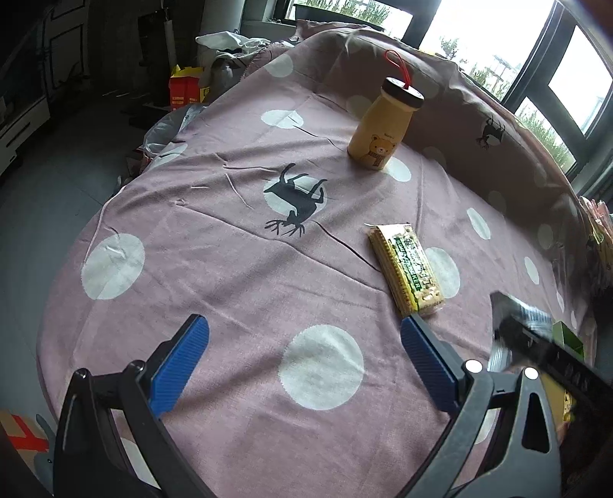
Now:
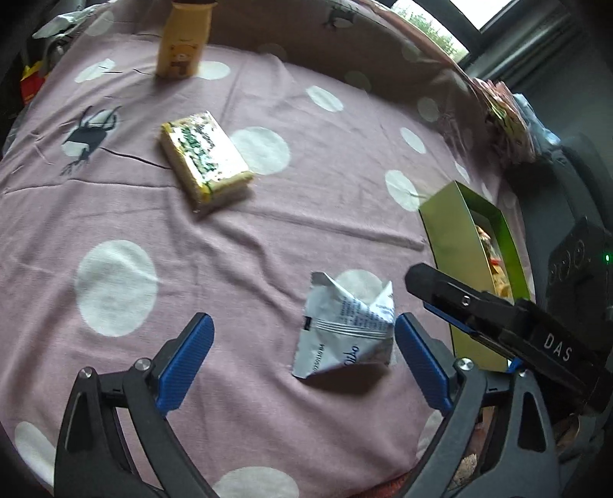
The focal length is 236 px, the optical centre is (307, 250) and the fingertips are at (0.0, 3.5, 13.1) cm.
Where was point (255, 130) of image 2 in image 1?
[438, 251]
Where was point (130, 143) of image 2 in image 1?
[342, 229]
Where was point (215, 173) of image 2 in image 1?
[421, 293]
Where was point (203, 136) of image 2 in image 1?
[410, 252]
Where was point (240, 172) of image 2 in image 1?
[435, 295]
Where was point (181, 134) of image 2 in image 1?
[396, 246]
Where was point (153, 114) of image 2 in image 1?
[360, 205]
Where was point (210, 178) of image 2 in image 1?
[418, 297]
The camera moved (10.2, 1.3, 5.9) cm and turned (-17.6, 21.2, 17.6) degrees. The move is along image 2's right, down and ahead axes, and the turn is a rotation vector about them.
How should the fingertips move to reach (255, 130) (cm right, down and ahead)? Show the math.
In image 1: (438, 251)
Lens distortion: too large to triangulate
Depth by eye ~ 23.3 cm
Right of the camera ~ -5.8 cm
Down from the camera ~ -13.3 cm
Offset = (right, down, depth) - fingertips = (-5.8, -13.3, 23.3) - (0.0, 3.5, 13.1) = (-5.8, -16.8, 10.2) cm
Is that point where the fingertips would close? no
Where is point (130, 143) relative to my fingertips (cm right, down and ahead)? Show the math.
In image 1: (342, 229)
Lens distortion: too large to triangulate
Depth by eye ~ 16.1 cm
Right of the camera ~ -17.1 cm
Down from the camera ~ -10.4 cm
Offset = (right, down, depth) - fingertips = (-17.1, -10.4, 16.1) - (0.0, 3.5, 13.1) = (-17.1, -13.9, 3.0) cm
Is that point where the fingertips would close? no
